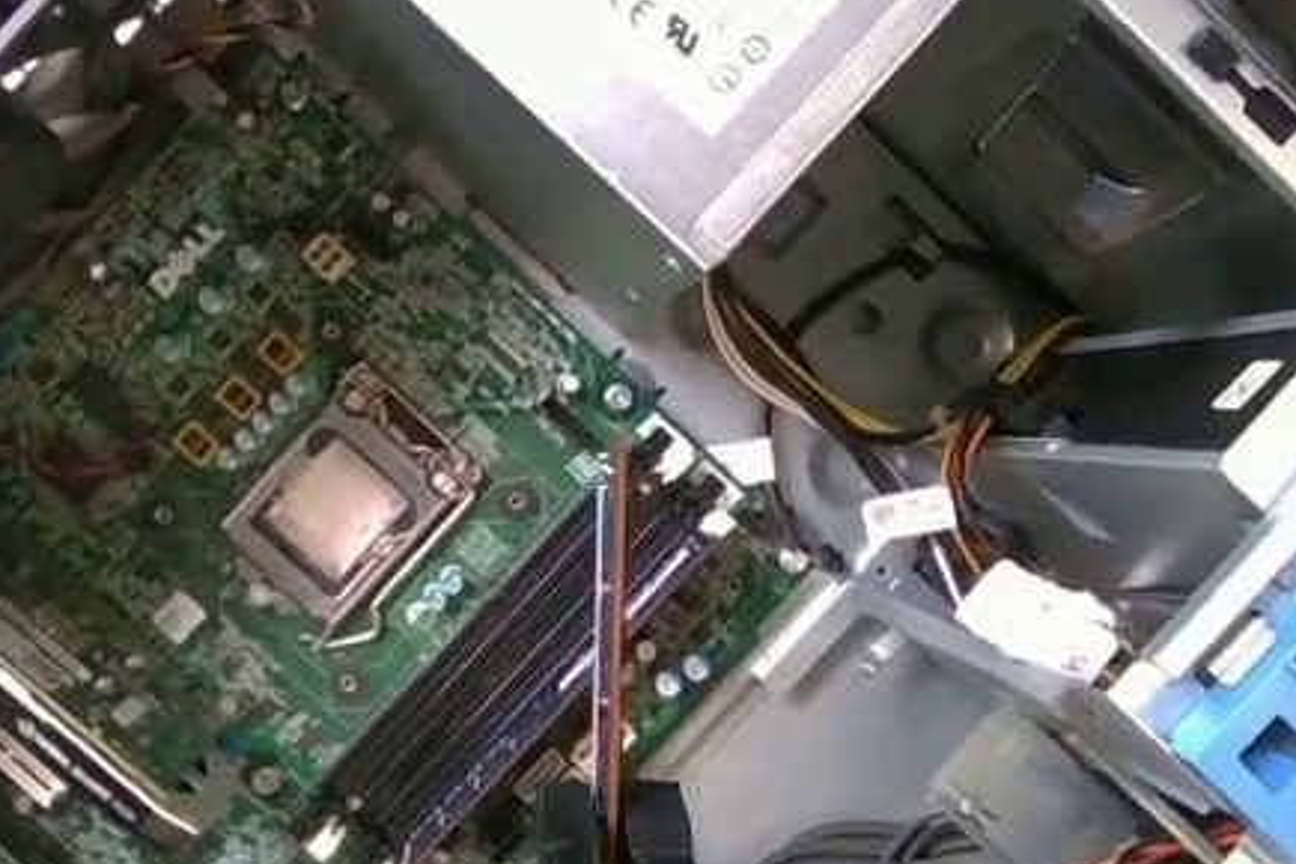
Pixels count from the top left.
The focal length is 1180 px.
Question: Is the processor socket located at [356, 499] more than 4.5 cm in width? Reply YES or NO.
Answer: YES.

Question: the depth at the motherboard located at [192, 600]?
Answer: ~35.6 cm.

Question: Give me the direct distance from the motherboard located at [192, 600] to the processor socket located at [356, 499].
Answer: ~5.9 cm.

